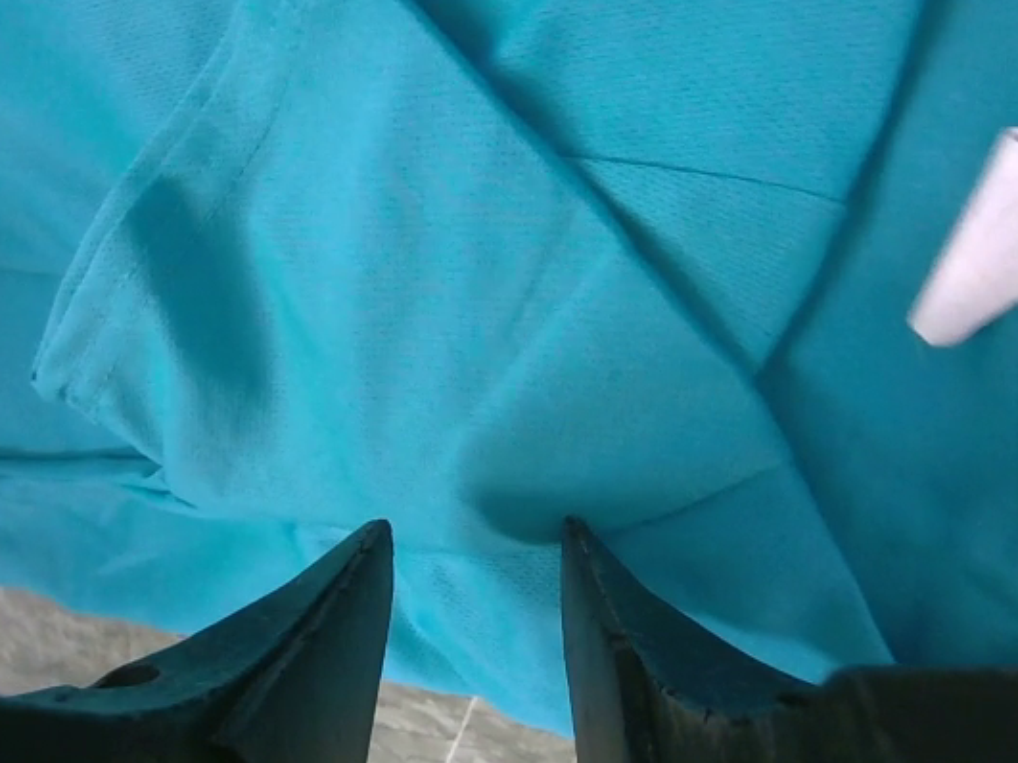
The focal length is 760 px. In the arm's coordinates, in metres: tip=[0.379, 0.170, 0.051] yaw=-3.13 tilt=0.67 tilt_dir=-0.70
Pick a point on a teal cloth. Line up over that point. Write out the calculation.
Teal cloth: at (248, 275)
Spot straight below the gripper: (525, 493)
Gap right in the picture ≈ -0.075 m
Gap up in the picture ≈ 0.040 m
Picture right, in the arm's axes = (cos(yaw), sin(yaw)) = (cos(-3.13), sin(-3.13)) = (-1.000, -0.012)
Picture up, in the arm's axes = (-sin(yaw), cos(yaw)) = (0.012, -1.000)
Move = gap right × picture right + gap up × picture up = -0.075 × (-1.000, -0.012) + 0.040 × (0.012, -1.000) = (0.075, -0.039) m
New position = tip + move = (0.379, 0.170) + (0.075, -0.039) = (0.454, 0.131) m
Length of the move = √(0.075² + (-0.039)²) = 0.085 m
Lined up before the move (within 0.02 m)? 0.085 ≥ 0.02, so no
